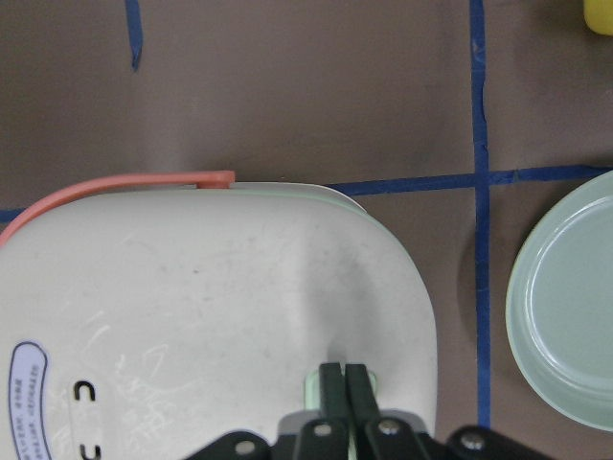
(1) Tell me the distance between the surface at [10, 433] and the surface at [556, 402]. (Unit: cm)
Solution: distance from the surface at [10, 433] to the surface at [556, 402] is roughly 34.4 cm
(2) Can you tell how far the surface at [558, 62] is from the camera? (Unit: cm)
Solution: Seen from the camera, the surface at [558, 62] lies at a depth of 31.1 cm.
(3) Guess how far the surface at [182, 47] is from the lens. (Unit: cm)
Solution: In camera coordinates, the surface at [182, 47] has a depth of 32.1 cm.
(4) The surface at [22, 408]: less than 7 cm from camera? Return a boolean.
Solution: false
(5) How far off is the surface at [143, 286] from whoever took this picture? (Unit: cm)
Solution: The surface at [143, 286] has a depth from the camera of 15.9 cm.
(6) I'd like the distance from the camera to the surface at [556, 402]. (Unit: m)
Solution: The z-distance from the camera to the surface at [556, 402] is 0.330 m.
